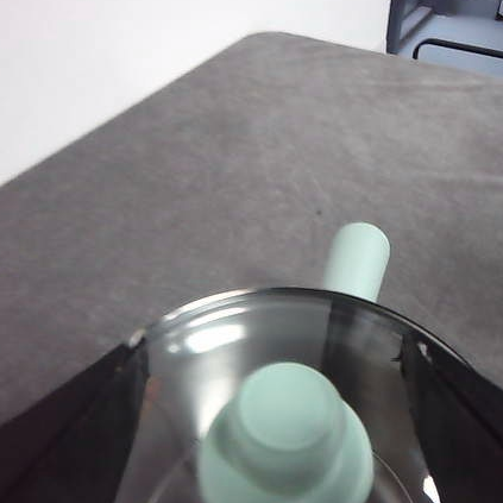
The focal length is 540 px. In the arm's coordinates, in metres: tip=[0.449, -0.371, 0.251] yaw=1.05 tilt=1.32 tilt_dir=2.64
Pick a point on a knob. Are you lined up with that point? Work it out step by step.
Knob: at (287, 431)
Going straight down, the gripper lands at: (287, 429)
Gap right in the picture ≈ 0.000 m
Gap up in the picture ≈ 0.000 m
Picture right, in the arm's axes = (cos(yaw), sin(yaw)) = (cos(1.05), sin(1.05)) = (0.498, 0.867)
Picture up, in the arm's axes = (-sin(yaw), cos(yaw)) = (-0.867, 0.498)
Move = gap right · picture right + gap up · picture up = 0.000 · (0.498, 0.867) + 0.000 · (-0.867, 0.498) = (0.000, 0.000) m
Goal = tip + move = (0.449, -0.371) + (0.000, 0.000) = (0.449, -0.371) m
Length of the move = √(0.000² + 0.000²) = 0.000 m
Lined up (within 0.02 m)? 0.000 < 0.02, so yes
